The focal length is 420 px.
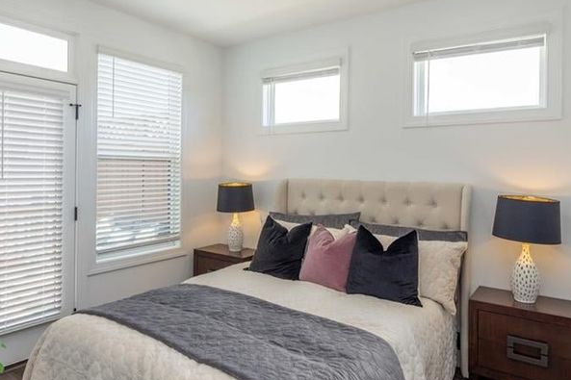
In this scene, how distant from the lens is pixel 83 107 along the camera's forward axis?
11.0 ft

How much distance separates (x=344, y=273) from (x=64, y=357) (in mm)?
1686

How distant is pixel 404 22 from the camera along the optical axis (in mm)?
3405

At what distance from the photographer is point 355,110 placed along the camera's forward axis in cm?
365

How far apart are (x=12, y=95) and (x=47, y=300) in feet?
5.00

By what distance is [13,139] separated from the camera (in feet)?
9.53

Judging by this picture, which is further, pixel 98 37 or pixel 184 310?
pixel 98 37

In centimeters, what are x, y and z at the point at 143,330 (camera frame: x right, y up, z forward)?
(-68, -68, 197)

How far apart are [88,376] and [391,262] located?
1791 millimetres

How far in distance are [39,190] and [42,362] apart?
1426mm

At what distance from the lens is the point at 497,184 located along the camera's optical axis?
9.85 ft

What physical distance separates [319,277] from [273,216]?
3.25 ft

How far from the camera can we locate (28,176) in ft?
9.79

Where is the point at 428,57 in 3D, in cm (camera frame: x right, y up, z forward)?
(111, 103, 331)

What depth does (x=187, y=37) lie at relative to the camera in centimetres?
419

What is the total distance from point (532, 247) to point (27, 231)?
3.56 metres

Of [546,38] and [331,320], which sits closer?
[331,320]

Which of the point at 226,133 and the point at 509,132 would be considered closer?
the point at 509,132

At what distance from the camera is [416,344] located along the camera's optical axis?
7.14ft

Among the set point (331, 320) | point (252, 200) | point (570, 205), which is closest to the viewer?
point (331, 320)

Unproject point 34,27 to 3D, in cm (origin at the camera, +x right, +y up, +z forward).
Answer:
(-183, 118, 305)

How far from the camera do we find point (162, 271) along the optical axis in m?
4.01

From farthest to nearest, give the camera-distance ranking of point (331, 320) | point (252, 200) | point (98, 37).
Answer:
point (252, 200), point (98, 37), point (331, 320)
